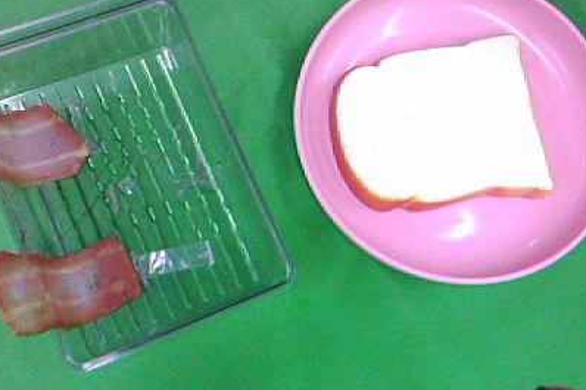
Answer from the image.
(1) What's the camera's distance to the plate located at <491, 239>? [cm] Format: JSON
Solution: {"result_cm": 46.9}
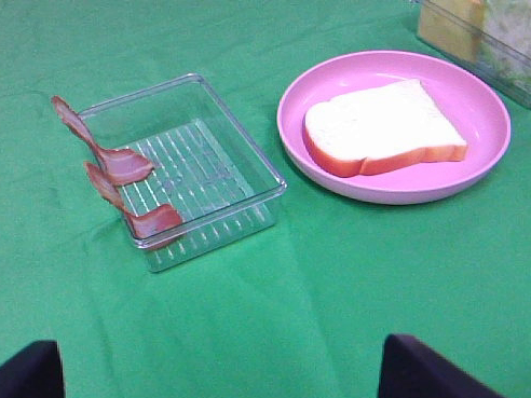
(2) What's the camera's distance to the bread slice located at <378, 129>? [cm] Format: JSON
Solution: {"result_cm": 49.9}
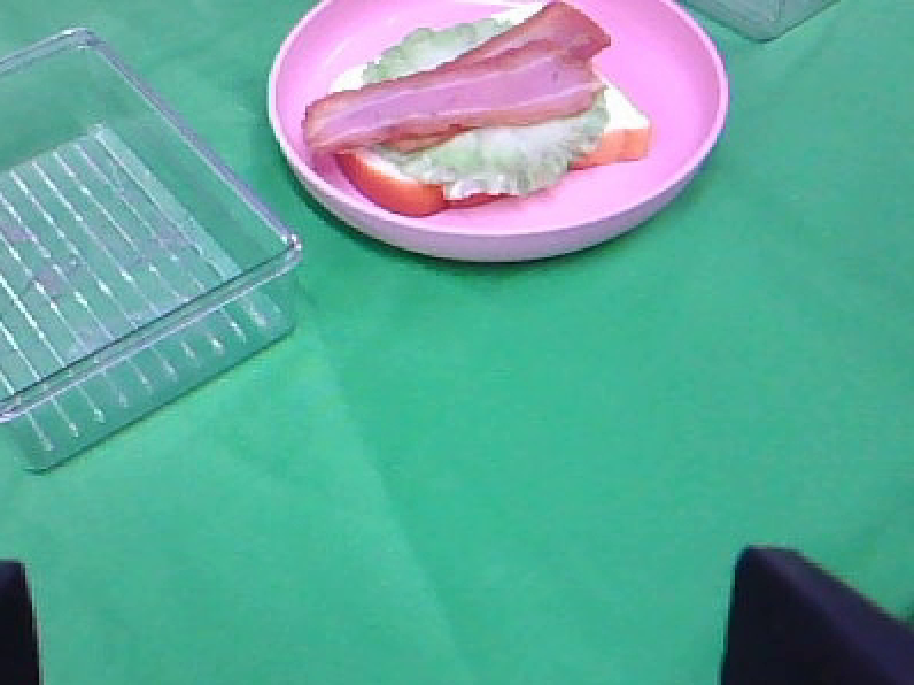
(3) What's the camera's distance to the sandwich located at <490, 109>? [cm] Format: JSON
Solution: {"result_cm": 50.5}
